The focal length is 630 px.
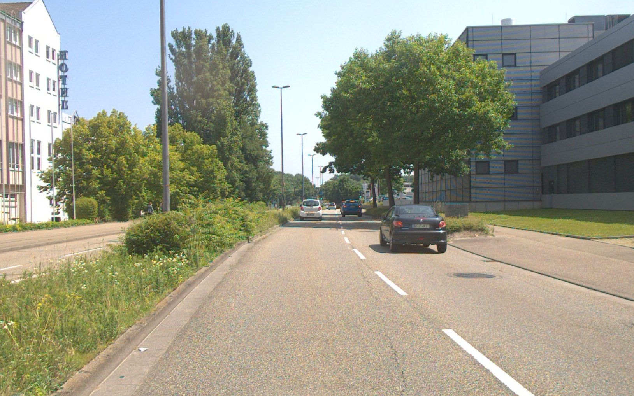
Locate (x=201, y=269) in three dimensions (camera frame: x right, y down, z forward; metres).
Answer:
(-2.28, 1.35, 12.36)

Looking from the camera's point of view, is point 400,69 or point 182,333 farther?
point 400,69

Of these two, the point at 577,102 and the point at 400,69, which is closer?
the point at 400,69

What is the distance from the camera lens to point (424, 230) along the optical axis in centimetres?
1741

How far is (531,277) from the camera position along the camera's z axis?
12.9 metres

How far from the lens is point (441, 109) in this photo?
34.4m

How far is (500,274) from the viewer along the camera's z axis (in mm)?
13507

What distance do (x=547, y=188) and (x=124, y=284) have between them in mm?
49018

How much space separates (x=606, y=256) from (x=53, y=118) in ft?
180

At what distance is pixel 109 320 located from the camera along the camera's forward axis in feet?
20.3

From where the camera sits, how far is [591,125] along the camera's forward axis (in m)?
44.4

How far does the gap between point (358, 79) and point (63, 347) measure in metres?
33.7

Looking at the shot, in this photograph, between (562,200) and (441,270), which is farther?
(562,200)

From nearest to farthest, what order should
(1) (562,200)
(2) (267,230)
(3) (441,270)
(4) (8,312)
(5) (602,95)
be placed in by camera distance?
(4) (8,312), (3) (441,270), (2) (267,230), (5) (602,95), (1) (562,200)

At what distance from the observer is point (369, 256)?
57.1 ft

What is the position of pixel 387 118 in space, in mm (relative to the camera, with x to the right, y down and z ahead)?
(4275, -4586, 38399)

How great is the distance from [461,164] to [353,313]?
4446 centimetres

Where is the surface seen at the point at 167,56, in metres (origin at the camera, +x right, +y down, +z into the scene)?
(-3.61, -3.26, 15.13)

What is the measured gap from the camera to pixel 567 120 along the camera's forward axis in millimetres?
47836

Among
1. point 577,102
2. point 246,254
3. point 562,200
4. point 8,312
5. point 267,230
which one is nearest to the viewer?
point 8,312

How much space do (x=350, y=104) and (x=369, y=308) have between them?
2914cm

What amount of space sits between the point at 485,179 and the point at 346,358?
166ft

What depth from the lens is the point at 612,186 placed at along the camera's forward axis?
134ft
